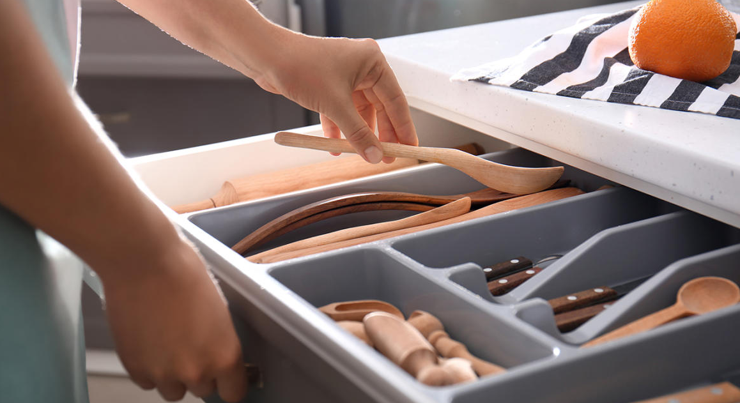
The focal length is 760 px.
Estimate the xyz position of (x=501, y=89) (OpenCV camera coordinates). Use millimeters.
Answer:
(143, -122, 830)

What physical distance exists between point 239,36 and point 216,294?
0.34 meters

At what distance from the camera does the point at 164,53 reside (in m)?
2.25

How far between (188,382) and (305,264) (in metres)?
0.20

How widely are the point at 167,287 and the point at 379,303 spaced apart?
0.22 m

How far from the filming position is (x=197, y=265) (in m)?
0.47

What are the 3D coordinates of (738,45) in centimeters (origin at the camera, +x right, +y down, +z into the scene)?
(43, -18, 88)

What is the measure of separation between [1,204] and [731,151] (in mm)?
545

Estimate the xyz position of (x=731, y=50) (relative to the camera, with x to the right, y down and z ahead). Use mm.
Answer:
(373, -156, 786)

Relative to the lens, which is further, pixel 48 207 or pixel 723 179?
pixel 723 179

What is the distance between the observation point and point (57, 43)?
60cm

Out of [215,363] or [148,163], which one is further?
[148,163]

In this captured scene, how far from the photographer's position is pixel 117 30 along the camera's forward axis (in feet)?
7.34

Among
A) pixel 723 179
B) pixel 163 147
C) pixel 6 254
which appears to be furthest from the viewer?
pixel 163 147

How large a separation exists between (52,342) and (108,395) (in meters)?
1.37

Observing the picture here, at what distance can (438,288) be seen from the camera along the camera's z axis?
2.00 feet

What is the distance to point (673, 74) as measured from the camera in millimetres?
781

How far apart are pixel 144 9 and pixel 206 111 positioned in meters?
1.63

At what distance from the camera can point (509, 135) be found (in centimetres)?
85

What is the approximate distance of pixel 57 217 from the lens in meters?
0.42

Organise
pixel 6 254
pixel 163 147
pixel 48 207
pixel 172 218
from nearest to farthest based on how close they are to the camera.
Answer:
pixel 48 207 < pixel 6 254 < pixel 172 218 < pixel 163 147

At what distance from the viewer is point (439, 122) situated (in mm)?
1067

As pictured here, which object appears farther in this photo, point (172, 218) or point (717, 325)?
point (172, 218)
